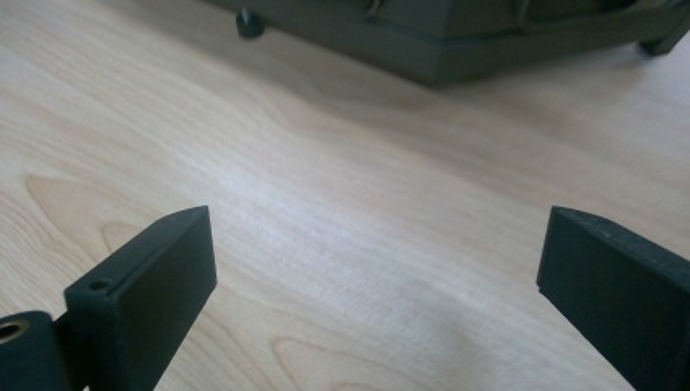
the surface at (x=474, y=131) observed depth (millimeters): 180
closest between the surface at (x=336, y=59) and the surface at (x=313, y=175): surface at (x=313, y=175)
the surface at (x=477, y=113) camera range (millimeters): 186
the surface at (x=292, y=303) vs the surface at (x=218, y=217) nearer camera: surface at (x=292, y=303)
measured distance the surface at (x=292, y=303) to the surface at (x=477, y=113) (millimeters): 133
measured depth of the surface at (x=298, y=248) (millimeters): 157
